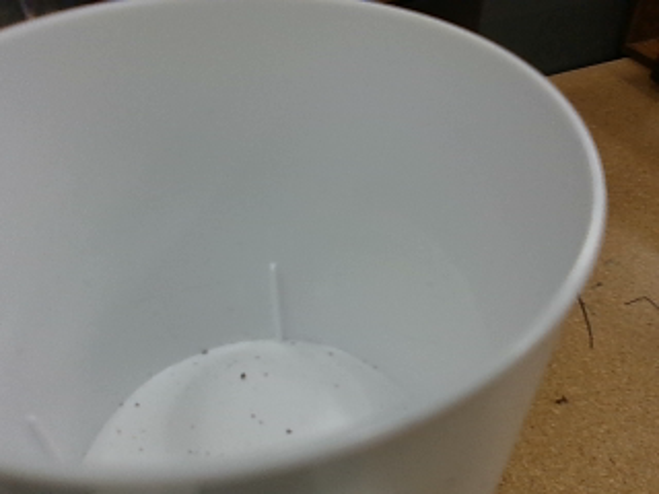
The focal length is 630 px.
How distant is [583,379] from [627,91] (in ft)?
1.435

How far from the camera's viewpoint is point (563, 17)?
733 millimetres

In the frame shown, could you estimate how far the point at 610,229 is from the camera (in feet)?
1.731

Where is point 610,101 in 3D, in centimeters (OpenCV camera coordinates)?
(29.8, -15.9, 69.9)

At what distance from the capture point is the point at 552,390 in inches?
15.85

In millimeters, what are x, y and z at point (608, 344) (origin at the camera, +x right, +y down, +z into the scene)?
(182, 67, 431)

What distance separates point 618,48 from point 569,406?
565mm

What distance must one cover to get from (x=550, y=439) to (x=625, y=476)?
4.3 centimetres

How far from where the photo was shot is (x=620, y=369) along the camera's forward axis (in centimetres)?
41.5

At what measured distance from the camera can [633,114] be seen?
67.7cm

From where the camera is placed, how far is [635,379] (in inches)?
16.05

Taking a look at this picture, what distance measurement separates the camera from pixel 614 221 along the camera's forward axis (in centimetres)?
53.5

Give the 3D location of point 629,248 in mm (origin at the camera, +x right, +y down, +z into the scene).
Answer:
(231, 1, 508)

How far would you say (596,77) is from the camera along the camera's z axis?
74.6cm

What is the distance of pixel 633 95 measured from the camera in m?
0.709
